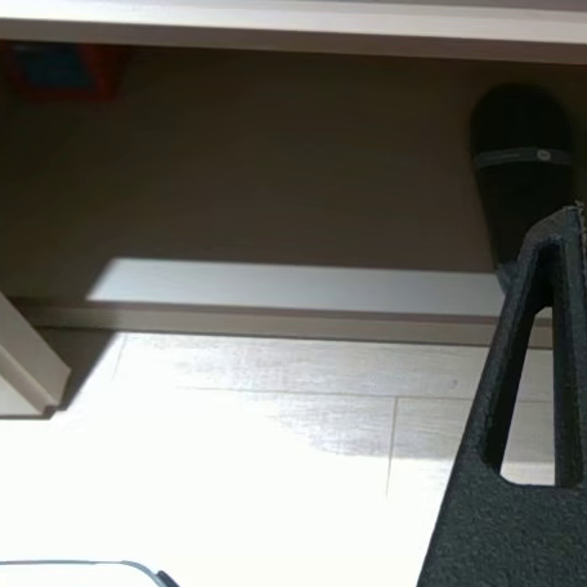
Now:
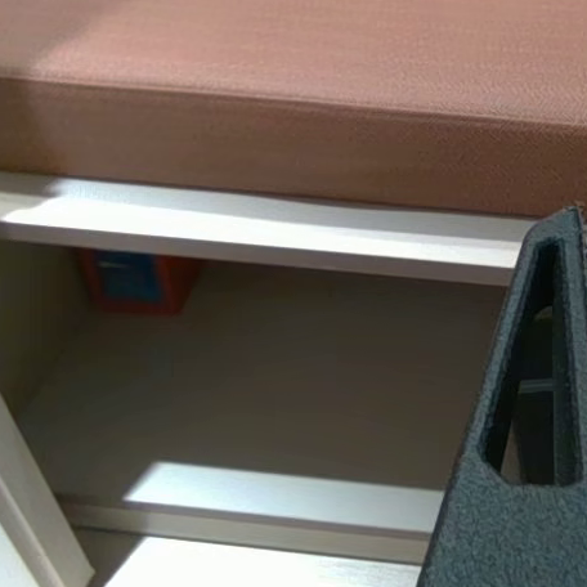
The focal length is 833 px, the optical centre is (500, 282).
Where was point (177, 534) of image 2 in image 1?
[151, 328]
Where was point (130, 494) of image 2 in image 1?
[94, 294]
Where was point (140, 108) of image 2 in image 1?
out of view
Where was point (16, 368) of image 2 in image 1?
out of view
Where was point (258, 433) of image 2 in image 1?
[216, 223]
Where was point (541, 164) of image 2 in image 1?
out of view
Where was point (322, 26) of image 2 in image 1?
out of view
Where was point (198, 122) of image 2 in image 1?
out of view
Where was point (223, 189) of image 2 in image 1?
out of view
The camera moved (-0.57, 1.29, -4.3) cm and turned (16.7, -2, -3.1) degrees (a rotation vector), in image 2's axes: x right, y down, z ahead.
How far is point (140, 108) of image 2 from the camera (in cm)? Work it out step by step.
In image 1: out of view, so can't triangulate
Depth by eye ≈ 59.8 cm
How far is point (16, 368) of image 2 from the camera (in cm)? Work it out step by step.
In image 1: out of view, so can't triangulate
Depth by eye ≈ 89.6 cm
